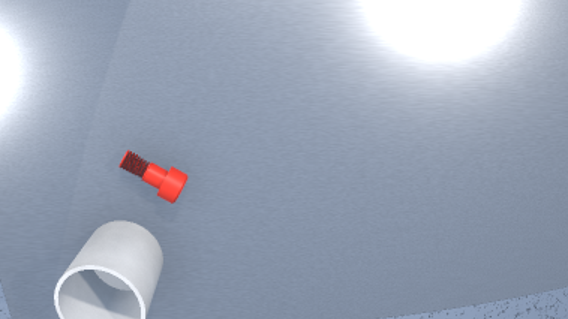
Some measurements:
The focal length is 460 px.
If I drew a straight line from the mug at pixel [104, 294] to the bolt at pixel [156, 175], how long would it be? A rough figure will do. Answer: Around 11 cm.
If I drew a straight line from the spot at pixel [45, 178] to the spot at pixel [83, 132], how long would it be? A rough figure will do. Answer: Around 5 cm.
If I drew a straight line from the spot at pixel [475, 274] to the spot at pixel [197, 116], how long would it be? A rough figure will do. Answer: Around 29 cm.
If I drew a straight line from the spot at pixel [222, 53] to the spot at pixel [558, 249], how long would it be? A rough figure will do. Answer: Around 37 cm.
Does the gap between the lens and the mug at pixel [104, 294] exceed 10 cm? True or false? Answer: True.
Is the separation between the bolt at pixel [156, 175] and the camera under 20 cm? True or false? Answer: False.
